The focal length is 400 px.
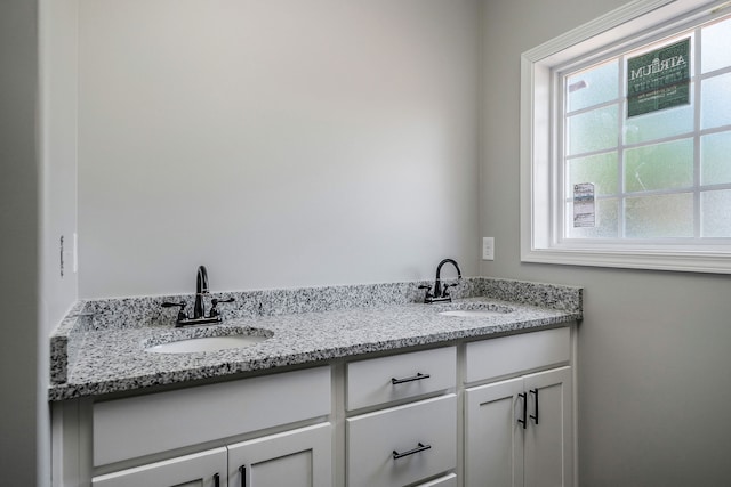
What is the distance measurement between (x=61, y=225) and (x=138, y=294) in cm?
46

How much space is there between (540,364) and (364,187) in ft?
3.52

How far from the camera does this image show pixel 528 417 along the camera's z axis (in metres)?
1.58

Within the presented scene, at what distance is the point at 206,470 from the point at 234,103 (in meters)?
1.29

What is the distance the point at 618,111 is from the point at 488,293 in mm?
1047

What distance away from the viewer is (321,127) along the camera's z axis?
1778 millimetres

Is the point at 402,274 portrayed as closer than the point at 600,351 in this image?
No

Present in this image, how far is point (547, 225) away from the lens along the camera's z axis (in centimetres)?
200

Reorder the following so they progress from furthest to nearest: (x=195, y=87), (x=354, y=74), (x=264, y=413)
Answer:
(x=354, y=74), (x=195, y=87), (x=264, y=413)

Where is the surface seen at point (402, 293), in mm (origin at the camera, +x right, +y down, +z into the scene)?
(183, 248, 1978)

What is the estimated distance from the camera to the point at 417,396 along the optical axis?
133cm

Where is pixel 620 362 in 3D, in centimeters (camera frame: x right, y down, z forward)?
(102, 48, 160)

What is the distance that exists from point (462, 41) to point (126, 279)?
6.57ft

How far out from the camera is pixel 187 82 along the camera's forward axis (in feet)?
5.00

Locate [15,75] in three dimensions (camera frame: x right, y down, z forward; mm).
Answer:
(-685, -329, 785)

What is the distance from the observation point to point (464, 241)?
7.21ft

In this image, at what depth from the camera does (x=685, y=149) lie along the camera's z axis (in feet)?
5.01

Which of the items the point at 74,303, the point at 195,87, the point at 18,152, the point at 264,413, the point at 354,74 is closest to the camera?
the point at 18,152

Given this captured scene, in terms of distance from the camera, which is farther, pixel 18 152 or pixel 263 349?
pixel 263 349

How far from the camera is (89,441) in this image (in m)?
0.91

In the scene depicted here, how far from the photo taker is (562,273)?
5.98 ft

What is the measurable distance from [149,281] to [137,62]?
79 centimetres

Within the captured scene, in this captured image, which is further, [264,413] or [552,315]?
[552,315]
